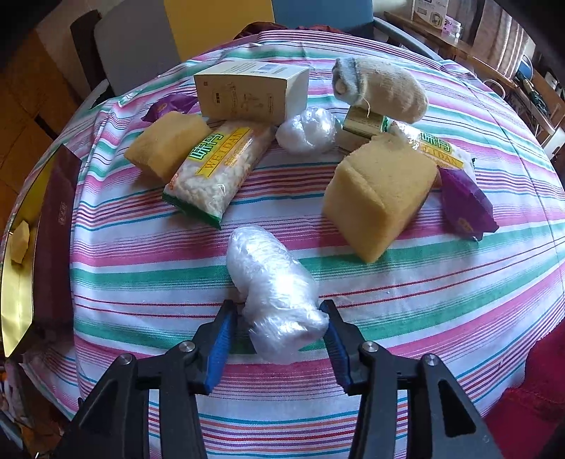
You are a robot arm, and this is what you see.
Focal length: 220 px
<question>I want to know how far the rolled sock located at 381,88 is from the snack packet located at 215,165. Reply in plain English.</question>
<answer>Somewhere around 5.3 inches.</answer>
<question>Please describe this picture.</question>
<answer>A black two-fingered gripper reaches over a table with a colourful striped cloth, where packets, tan blocks, a small carton and crumpled plastic are spread out.</answer>
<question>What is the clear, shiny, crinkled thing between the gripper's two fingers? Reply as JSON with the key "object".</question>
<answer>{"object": "a bundle of crumpled clear plastic wrap"}</answer>
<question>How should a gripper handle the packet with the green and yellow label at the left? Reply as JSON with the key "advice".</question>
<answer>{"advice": "Grip it gently across its narrow sides and lift slowly, so the thin wrapper doesn't tear."}</answer>
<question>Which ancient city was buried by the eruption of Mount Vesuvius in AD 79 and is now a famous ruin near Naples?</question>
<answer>Pompeii</answer>
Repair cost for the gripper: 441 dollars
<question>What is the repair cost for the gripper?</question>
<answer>441 dollars</answer>
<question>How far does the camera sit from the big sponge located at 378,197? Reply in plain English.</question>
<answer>3.4 inches.</answer>
